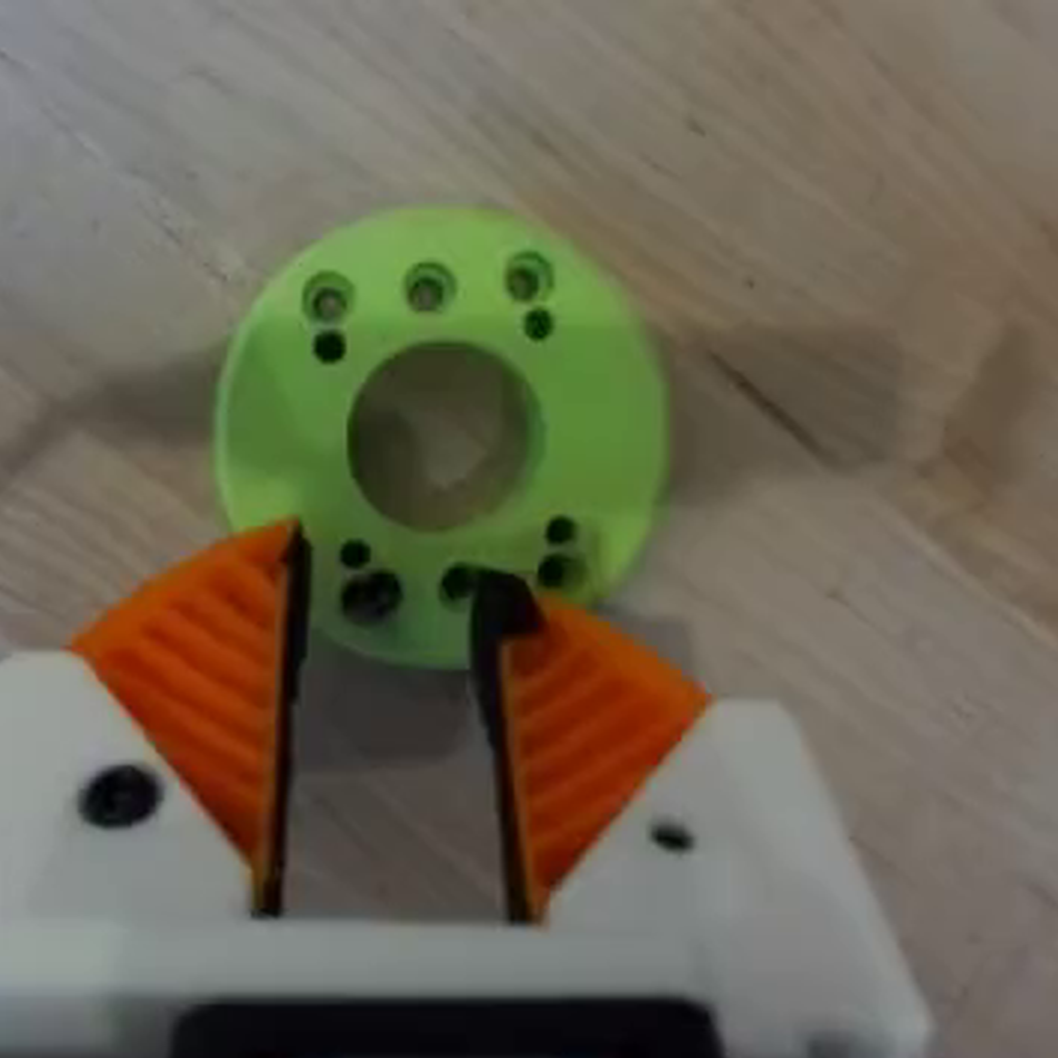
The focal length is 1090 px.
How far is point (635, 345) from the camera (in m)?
0.212
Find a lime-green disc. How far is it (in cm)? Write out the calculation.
Position in the image: (425, 282)
Edge pixels: (241, 527), (642, 327)
Size in pixels = √((642 − 241)² + (527 − 327)²) = 448 px
Actual size ≈ 8.6 cm
Distance from the camera = focal length × actual size ÷ size in pixels = 1090 × 8.6 ÷ 448 = 20.9 cm
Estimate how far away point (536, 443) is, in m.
0.215
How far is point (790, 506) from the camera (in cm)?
23.2
